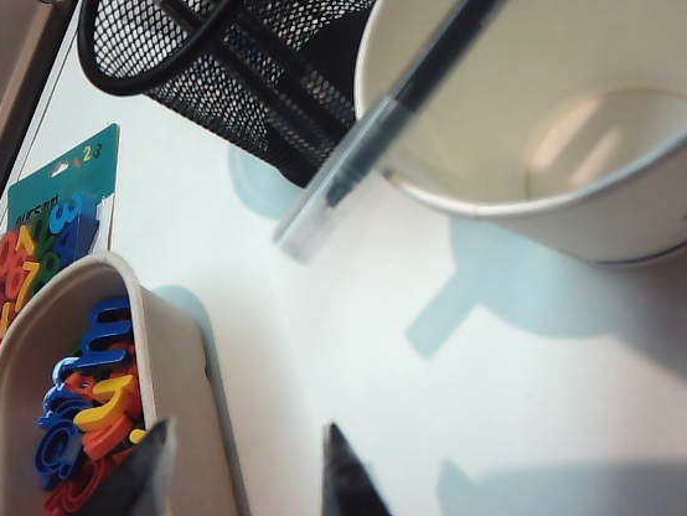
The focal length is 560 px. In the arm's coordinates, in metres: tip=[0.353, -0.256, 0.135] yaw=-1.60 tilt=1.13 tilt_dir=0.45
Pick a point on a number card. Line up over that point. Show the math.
Number card: pixel (50, 232)
Where the gripper would land: (508, 464)
Error right in the image ≈ -0.256 m
Error up in the image ≈ 0.127 m
Image right, in the arm's axes = (cos(yaw), sin(yaw)) = (cos(-1.60), sin(-1.60)) = (-0.029, -1.000)
Image up, in the arm's axes = (-sin(yaw), cos(yaw)) = (1.000, -0.029)
Move = error right · image right + error up · image up = -0.256 · (-0.029, -1.000) + 0.127 · (1.000, -0.029) = (0.134, 0.252) m
Target = tip + move = (0.353, -0.256) + (0.134, 0.252) = (0.487, -0.004) m
Length of the move = √(0.134² + 0.252²) = 0.285 m
Lined up before the move (within 0.02 m)? 0.285 ≥ 0.02, so no
